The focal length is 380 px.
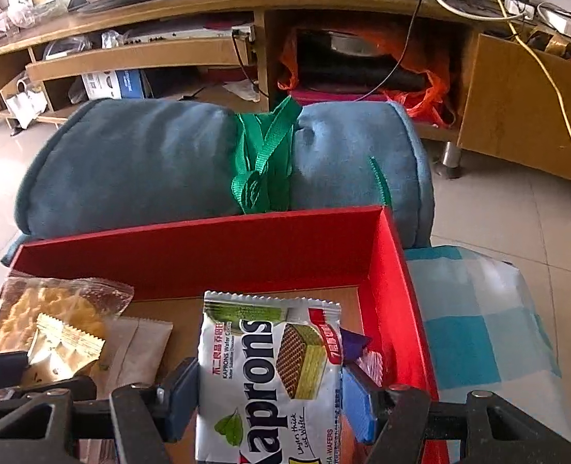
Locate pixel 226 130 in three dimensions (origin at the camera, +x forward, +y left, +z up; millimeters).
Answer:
(338, 53, 92)

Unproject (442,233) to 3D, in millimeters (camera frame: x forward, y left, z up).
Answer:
(703, -303, 3)

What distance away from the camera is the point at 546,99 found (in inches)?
20.91

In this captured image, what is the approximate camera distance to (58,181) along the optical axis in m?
0.269

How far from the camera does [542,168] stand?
0.622 meters

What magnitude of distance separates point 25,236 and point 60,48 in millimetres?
818

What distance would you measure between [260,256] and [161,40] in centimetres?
65.3

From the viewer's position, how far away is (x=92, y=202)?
0.267 meters

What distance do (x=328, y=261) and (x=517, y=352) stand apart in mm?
154

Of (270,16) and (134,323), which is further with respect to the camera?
(270,16)

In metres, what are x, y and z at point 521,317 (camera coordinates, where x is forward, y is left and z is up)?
(0.247, -0.180, -0.059)

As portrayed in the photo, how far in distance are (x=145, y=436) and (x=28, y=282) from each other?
210 millimetres

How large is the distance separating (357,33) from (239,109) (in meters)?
0.325

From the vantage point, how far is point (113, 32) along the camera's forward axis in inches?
28.92

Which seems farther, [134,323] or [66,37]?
[66,37]

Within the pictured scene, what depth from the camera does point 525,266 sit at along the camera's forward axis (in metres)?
0.635

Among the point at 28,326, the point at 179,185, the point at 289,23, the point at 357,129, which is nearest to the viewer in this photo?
the point at 28,326

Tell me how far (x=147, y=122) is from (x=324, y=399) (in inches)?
11.84

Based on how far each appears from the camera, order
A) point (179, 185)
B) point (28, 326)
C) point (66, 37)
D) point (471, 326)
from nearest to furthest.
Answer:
point (28, 326)
point (471, 326)
point (179, 185)
point (66, 37)

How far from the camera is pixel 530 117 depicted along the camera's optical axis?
1.866 ft

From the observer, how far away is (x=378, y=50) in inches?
28.02

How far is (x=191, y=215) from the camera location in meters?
0.283

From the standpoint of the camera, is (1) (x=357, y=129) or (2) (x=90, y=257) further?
(1) (x=357, y=129)
